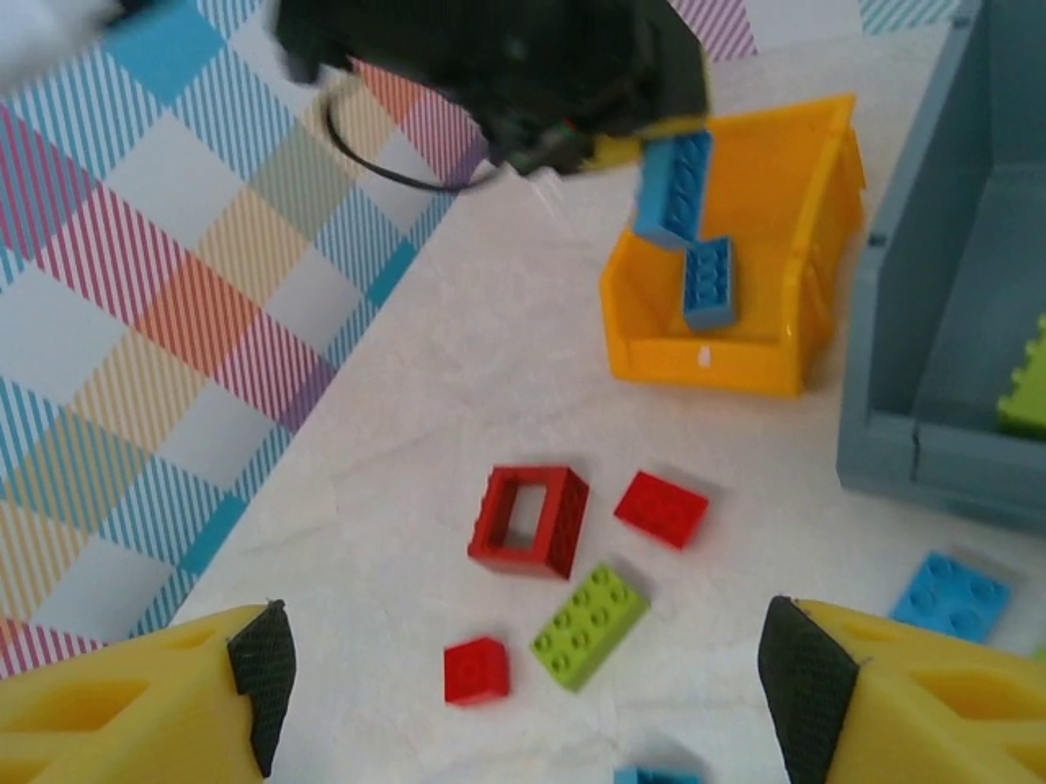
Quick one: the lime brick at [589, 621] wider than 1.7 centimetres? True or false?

True.

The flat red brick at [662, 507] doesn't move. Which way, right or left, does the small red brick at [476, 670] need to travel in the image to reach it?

Right.

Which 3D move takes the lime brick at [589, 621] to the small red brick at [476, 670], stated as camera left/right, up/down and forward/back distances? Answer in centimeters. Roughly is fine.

Left 6 centimetres, then down 3 centimetres, then forward 2 centimetres.

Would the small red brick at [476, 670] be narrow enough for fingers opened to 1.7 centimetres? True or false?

False.

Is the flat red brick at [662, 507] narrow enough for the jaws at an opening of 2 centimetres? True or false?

False.

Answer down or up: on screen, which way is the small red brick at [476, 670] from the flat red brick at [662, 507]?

Down.

